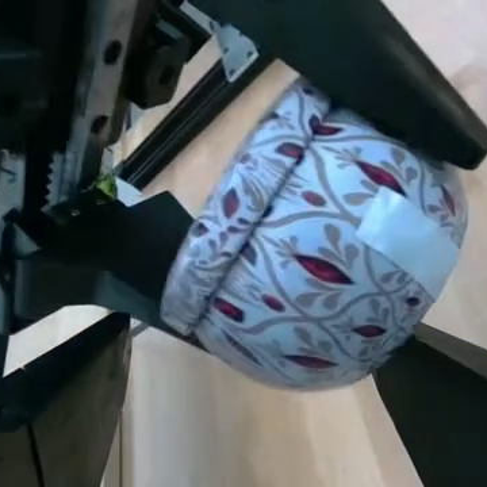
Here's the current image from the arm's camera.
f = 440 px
[request] how far to strafe and how far to raise or lower to aim at the tin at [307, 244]
Round it.
[reply] Right: 1 cm, up: 3 cm.
[request] I'd like the distance from the camera to the tin. Round it.
[reply] ~7 cm.
